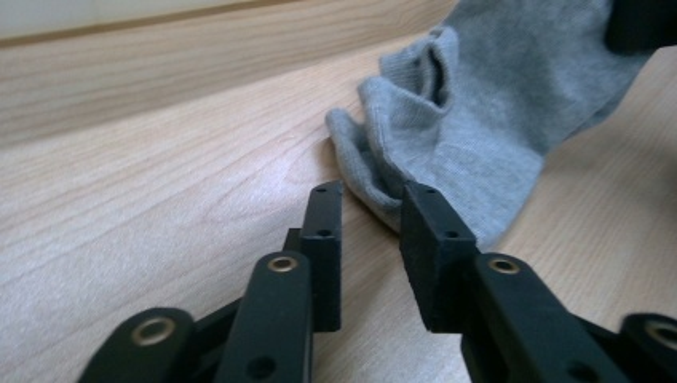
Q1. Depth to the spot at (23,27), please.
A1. 11.2 centimetres

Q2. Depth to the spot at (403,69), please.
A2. 12.4 centimetres

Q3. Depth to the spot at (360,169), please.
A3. 10.7 centimetres

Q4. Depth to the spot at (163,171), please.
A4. 10.8 centimetres

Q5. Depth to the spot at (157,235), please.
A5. 9.7 centimetres

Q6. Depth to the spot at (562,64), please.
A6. 13.4 centimetres

